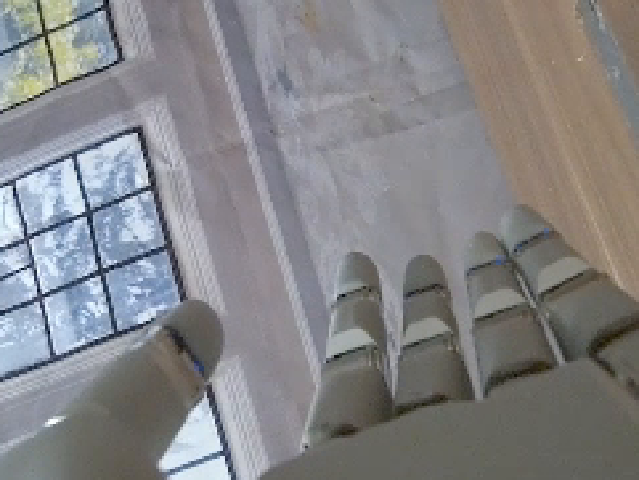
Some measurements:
the spot at (409, 234) vs the spot at (576, 102) closest: The spot at (576, 102)
the spot at (327, 49) vs the spot at (635, 125) closest: The spot at (635, 125)
the spot at (112, 57) depth: 580 millimetres
the spot at (279, 293) observed depth: 521 millimetres
3D distance between the spot at (576, 102) and the spot at (409, 234): 222 millimetres
the spot at (75, 216) distance to camera: 563 millimetres
